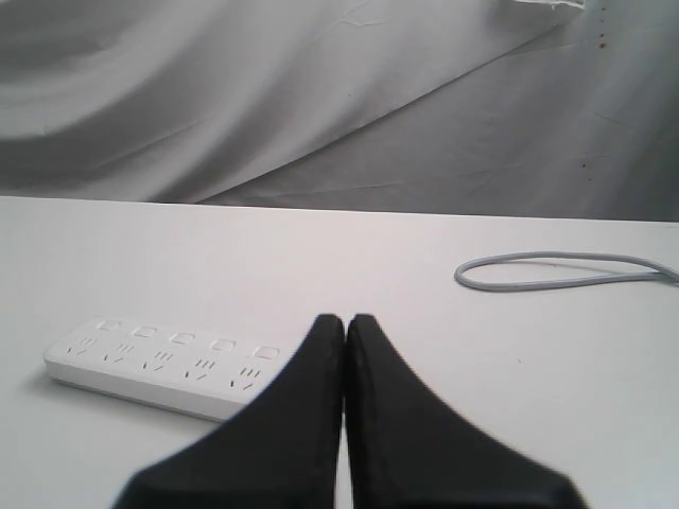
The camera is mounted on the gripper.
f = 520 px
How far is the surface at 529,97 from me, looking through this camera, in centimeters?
111.1cm
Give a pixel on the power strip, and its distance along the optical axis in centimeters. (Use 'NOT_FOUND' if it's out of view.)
159,365, 41.7cm
